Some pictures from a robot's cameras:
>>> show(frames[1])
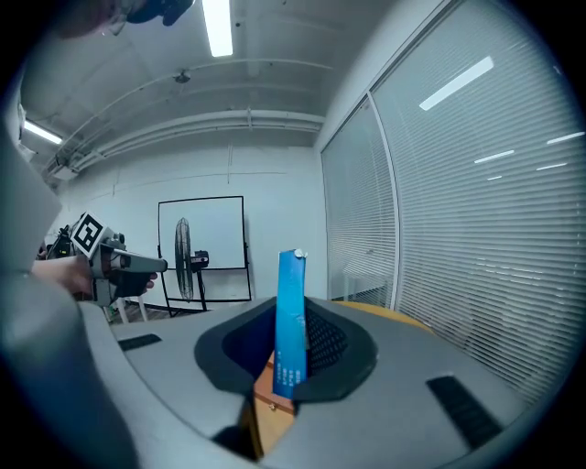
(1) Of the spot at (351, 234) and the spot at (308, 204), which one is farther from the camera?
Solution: the spot at (308, 204)
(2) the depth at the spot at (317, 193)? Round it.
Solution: About 218 centimetres.
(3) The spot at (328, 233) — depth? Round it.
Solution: About 194 centimetres from the camera.
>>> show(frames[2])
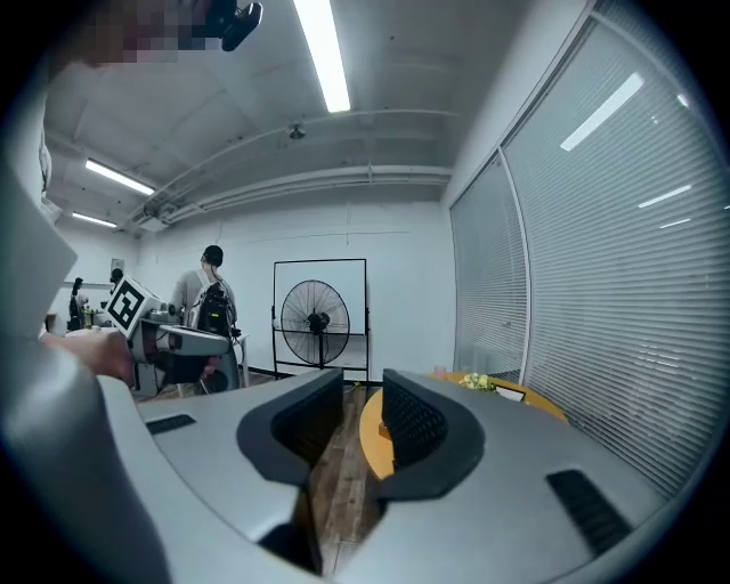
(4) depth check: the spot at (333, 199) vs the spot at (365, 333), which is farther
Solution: The spot at (333, 199), by depth.
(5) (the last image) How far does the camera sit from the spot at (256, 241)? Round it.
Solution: Somewhere near 266 centimetres.
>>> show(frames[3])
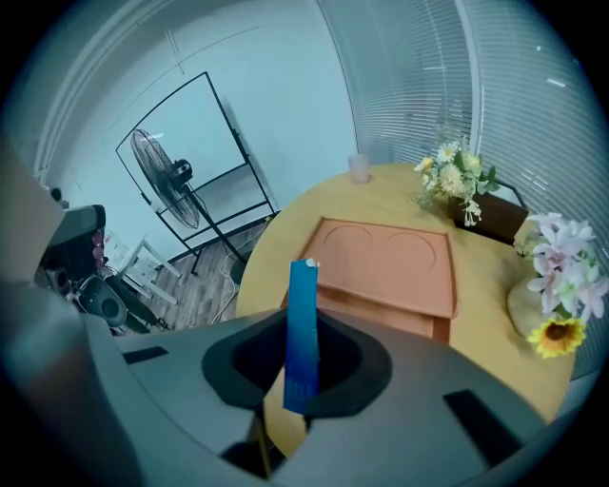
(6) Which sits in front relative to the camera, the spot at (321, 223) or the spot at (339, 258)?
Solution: Pretty sure it's the spot at (339, 258).
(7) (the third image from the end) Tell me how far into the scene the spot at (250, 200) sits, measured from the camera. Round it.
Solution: Its depth is about 207 centimetres.
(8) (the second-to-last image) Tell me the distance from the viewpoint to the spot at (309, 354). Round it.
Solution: Close to 202 centimetres.
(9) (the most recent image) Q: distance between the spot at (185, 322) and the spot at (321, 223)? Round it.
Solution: Just about 186 centimetres.
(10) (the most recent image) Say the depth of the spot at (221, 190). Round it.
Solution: About 165 centimetres from the camera.
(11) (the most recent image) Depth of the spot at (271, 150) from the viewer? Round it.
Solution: 149 centimetres or so.
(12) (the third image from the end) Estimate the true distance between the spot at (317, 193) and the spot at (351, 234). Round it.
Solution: That's roughly 104 centimetres.
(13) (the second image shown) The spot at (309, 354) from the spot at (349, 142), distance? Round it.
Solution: roughly 309 centimetres
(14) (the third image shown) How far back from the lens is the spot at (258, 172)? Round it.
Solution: About 162 centimetres.
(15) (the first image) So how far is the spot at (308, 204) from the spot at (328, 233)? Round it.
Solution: Straight line: 59 centimetres.
